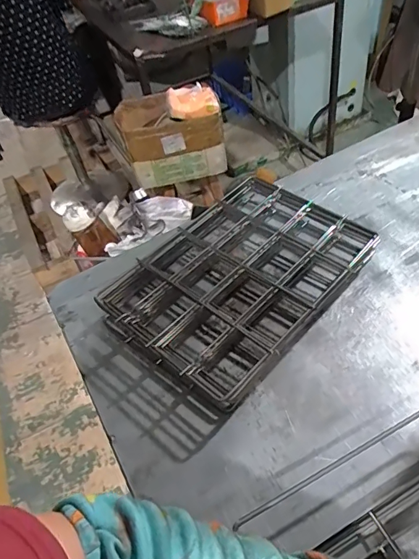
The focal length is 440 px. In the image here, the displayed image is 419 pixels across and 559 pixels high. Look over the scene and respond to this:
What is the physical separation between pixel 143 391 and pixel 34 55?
153.6cm

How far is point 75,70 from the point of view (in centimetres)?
171.4

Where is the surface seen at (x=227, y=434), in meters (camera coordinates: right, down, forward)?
(0.020, 0.169, 0.475)

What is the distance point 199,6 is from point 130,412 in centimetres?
145.1

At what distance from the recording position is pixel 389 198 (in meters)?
0.70

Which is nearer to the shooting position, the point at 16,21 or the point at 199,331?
the point at 199,331

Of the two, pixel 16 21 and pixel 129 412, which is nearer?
pixel 129 412

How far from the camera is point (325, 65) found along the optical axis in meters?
2.09

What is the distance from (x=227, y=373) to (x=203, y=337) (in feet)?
0.24

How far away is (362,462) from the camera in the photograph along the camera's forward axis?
0.44 metres

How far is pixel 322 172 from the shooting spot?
767mm

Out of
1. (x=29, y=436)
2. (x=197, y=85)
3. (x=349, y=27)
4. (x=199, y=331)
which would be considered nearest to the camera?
(x=199, y=331)

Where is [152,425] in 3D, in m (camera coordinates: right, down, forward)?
(-0.064, 0.165, 0.500)

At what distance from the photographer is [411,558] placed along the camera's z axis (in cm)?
37.9

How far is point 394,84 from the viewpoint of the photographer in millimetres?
2532

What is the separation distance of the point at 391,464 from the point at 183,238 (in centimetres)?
39.2

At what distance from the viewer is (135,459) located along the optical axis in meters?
0.47

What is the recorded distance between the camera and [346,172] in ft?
2.50

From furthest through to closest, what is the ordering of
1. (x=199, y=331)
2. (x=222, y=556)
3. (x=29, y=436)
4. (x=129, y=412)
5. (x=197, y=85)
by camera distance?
(x=29, y=436), (x=197, y=85), (x=199, y=331), (x=129, y=412), (x=222, y=556)

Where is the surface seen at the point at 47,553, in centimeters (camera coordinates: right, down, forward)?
(-9.1, 15.5, 25.2)

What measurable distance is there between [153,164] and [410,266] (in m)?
0.88

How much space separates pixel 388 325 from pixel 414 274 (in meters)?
0.10

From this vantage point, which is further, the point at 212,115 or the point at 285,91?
the point at 285,91
